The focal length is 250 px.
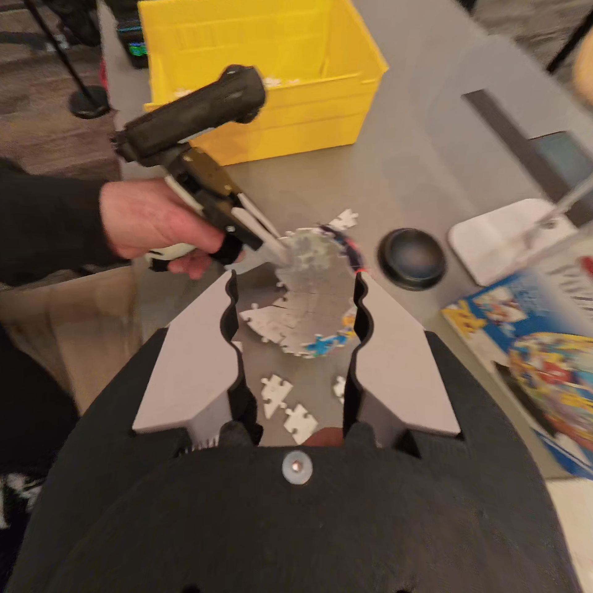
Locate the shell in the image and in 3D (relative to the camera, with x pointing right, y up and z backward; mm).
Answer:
(308, 288), at (13, 9, -285)

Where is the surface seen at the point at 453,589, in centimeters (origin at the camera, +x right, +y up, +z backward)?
(2.3, -4.3, -3.7)

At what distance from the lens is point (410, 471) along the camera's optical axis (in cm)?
4.9

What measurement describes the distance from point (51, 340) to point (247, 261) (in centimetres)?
23.9

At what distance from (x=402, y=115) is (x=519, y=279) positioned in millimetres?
362

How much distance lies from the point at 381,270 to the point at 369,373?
10.43 inches

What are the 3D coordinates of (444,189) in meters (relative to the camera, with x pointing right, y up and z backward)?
(0.216, 0.157, -0.364)

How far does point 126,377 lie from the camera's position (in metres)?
0.07

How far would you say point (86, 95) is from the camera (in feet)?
4.37

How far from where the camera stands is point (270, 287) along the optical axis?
30.2 cm

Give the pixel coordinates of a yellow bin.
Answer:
[270, 80]

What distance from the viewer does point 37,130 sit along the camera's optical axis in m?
1.34

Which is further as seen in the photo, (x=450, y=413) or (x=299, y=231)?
(x=299, y=231)

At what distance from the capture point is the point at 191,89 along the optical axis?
0.43 m

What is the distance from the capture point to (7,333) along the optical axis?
273 millimetres

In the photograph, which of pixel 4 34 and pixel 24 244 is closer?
pixel 24 244

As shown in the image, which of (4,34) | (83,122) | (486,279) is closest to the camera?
(486,279)

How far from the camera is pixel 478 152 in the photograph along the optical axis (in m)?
0.39

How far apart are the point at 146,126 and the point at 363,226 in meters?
0.26
